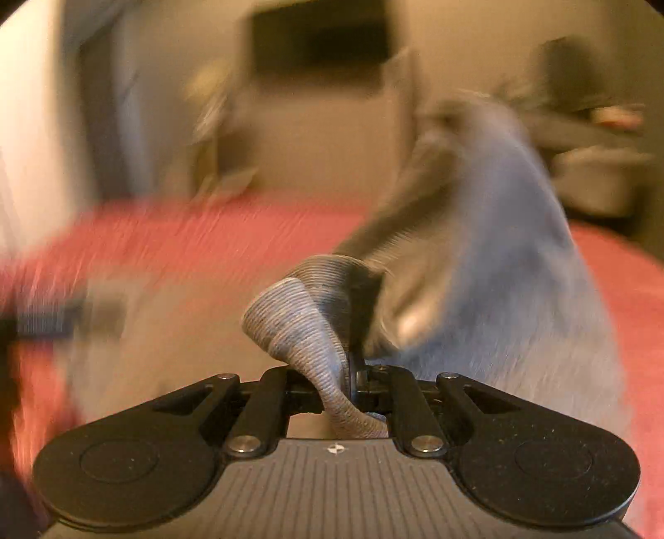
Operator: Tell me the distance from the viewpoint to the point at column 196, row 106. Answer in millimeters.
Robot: 1927mm
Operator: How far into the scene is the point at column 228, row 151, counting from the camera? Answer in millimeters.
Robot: 2048mm
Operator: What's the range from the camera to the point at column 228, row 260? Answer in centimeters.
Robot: 41cm
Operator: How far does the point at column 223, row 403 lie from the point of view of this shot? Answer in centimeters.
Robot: 7cm
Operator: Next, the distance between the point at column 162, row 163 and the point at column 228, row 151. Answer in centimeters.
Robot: 81cm
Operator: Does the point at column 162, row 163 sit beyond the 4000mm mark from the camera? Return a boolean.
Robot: False
